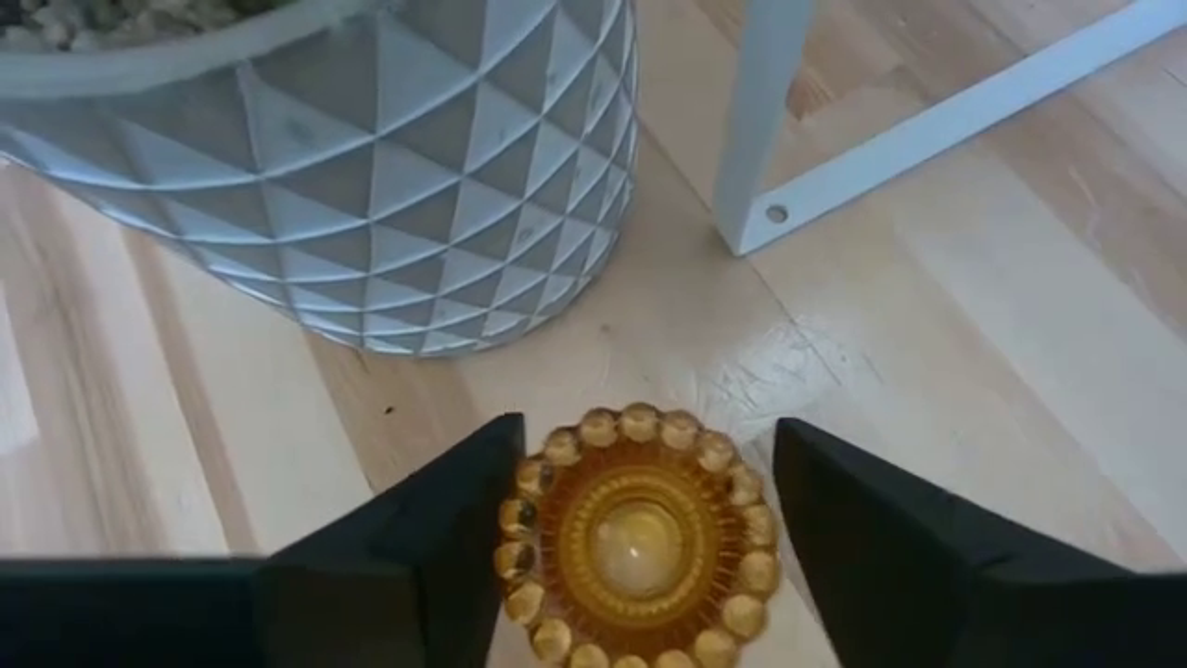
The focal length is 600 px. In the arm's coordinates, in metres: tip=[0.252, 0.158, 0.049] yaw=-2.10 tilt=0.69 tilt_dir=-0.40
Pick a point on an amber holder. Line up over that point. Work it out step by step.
Amber holder: pixel (637, 535)
Spot straight below the gripper: (652, 439)
Offset right in the image ≈ -0.002 m
Offset up in the image ≈ -0.016 m
Image right, in the arm's axes = (cos(yaw), sin(yaw)) = (cos(-2.10), sin(-2.10)) = (-0.505, -0.863)
Image up, in the arm's axes = (-sin(yaw), cos(yaw)) = (0.863, -0.505)
Move = offset right · image right + offset up · image up = -0.002 · (-0.505, -0.863) + (-0.016) · (0.863, -0.505) = (-0.013, 0.010) m
Goal = tip + move = (0.252, 0.158) + (-0.013, 0.010) = (0.239, 0.168) m
Distance to move = √((-0.013)² + 0.010²) = 0.016 m
Lined up already (within 0.02 m)? 0.016 < 0.02, so yes
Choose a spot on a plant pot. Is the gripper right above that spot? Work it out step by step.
Plant pot: pixel (355, 166)
Spot straight below the gripper: (652, 439)
Offset right in the image ≈ -0.042 m
Offset up in the image ≈ 0.036 m
Image right, in the arm's axes = (cos(yaw), sin(yaw)) = (cos(-2.10), sin(-2.10)) = (-0.505, -0.863)
Image up, in the arm's axes = (-sin(yaw), cos(yaw)) = (0.863, -0.505)
Move = offset right · image right + offset up · image up = -0.042 · (-0.505, -0.863) + 0.036 · (0.863, -0.505) = (0.052, 0.018) m
Goal = tip + move = (0.252, 0.158) + (0.052, 0.018) = (0.304, 0.176) m
Distance to move = √(0.052² + 0.018²) = 0.055 m
Lined up (within 0.02 m)? 0.055 ≥ 0.02, so no
